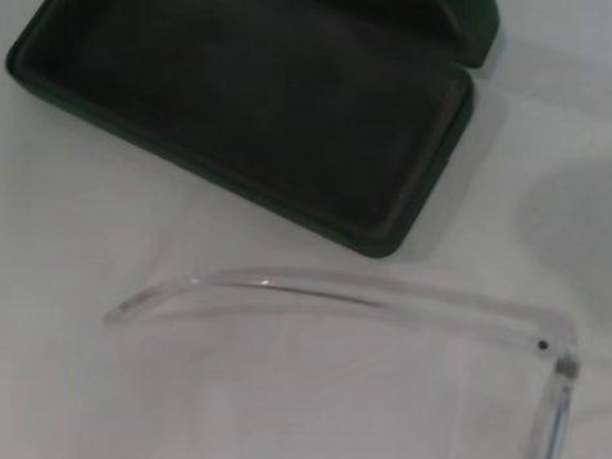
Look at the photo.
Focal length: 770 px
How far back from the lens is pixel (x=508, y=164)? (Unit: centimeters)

25.9

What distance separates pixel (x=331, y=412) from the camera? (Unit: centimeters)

24.4

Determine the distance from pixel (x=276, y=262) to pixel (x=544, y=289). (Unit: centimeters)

8.8

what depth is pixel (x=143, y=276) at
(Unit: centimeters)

27.6

